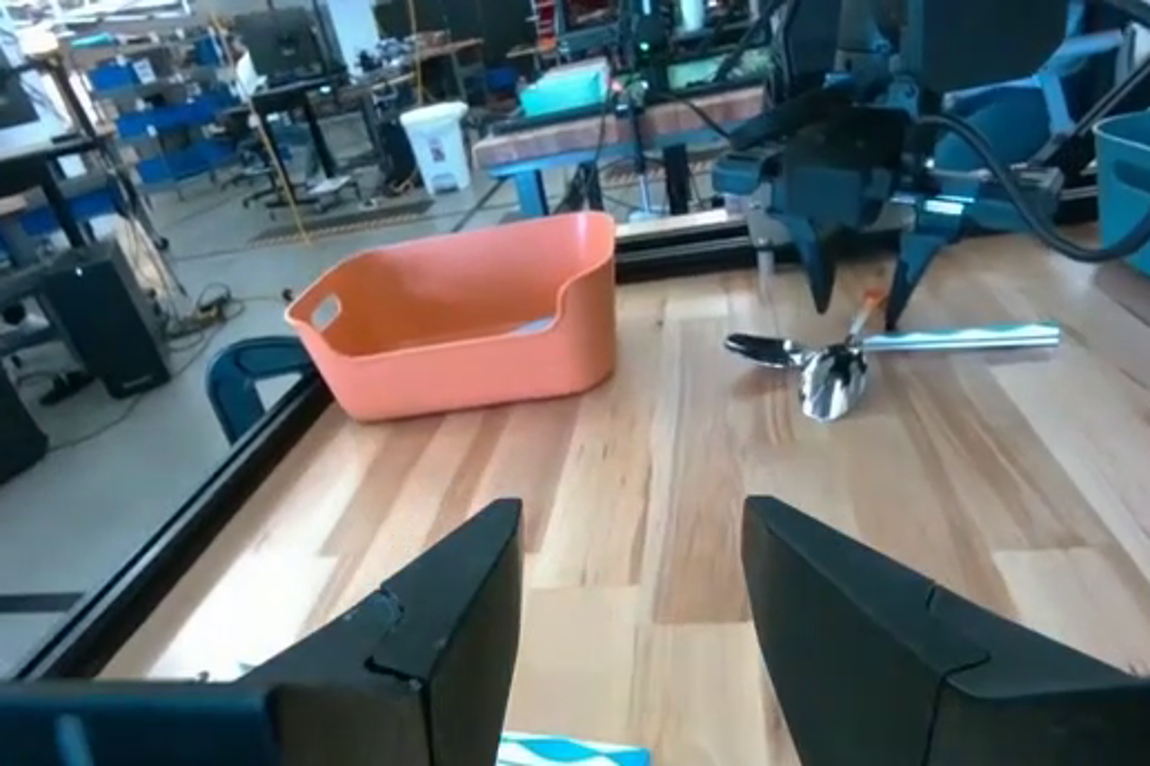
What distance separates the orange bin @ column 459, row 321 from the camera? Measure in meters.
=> Around 0.549 meters.
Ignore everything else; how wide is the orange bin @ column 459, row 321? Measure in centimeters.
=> Around 18.5 centimeters.
